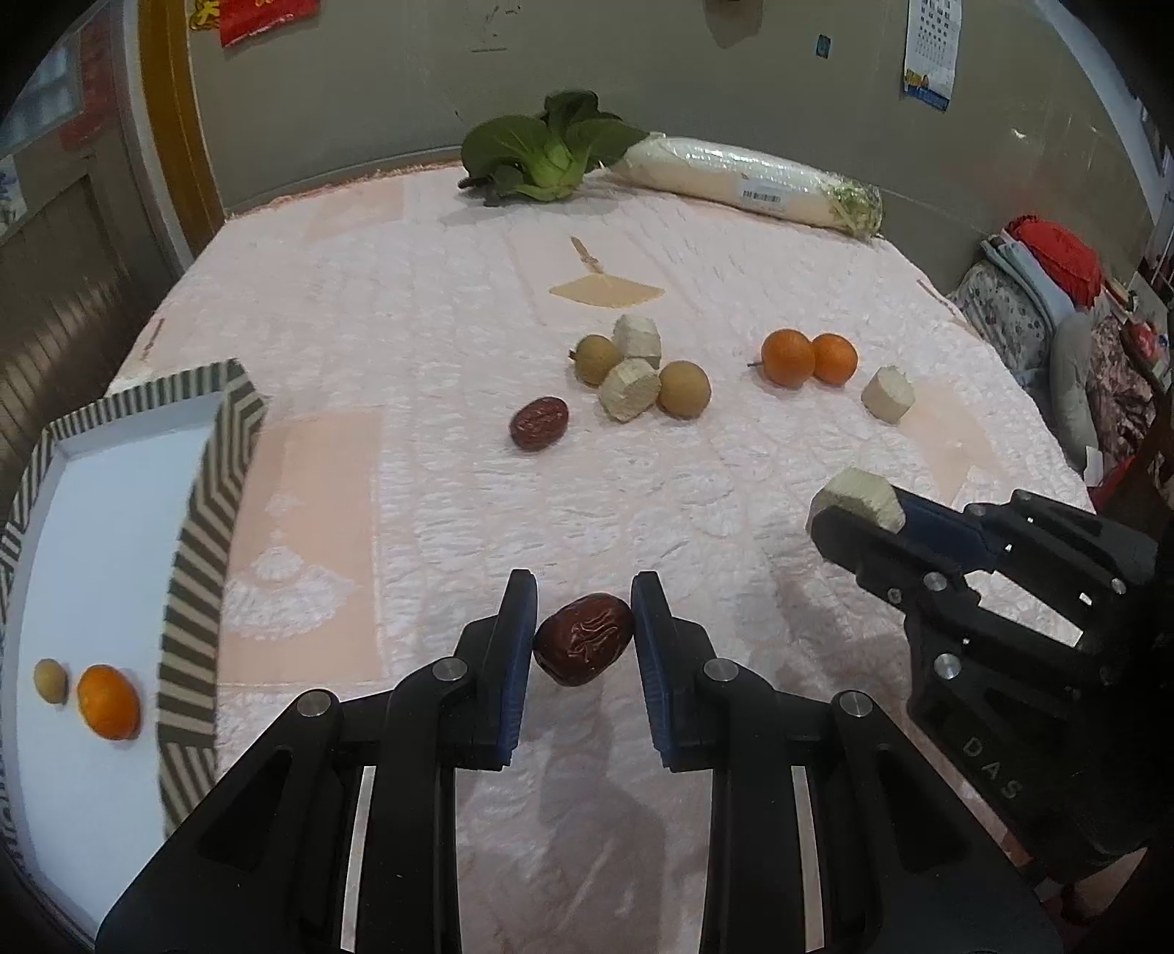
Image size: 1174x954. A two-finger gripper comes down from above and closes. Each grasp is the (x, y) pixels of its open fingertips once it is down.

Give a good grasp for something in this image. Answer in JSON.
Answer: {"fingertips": [[587, 404], [715, 393]]}

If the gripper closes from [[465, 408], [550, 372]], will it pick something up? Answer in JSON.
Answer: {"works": false, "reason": "misses"}

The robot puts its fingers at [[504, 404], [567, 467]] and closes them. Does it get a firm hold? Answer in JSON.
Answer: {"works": true}

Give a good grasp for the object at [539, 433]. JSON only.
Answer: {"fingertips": [[517, 404], [566, 457]]}

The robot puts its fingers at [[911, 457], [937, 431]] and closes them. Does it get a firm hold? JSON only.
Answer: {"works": false, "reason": "misses"}

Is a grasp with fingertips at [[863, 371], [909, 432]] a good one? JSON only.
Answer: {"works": true}

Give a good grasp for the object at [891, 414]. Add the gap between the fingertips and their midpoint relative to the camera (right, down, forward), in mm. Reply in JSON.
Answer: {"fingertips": [[867, 363], [908, 441]], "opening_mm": 68, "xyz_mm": [196, -51, 238]}

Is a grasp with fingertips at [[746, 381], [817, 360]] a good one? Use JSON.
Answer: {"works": false, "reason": "blocked"}

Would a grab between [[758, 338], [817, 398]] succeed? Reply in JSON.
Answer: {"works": true}

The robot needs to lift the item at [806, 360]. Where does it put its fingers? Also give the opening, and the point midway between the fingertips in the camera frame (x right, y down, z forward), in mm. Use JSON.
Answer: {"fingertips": [[743, 346], [823, 391]], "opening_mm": 55, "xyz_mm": [118, -64, 239]}

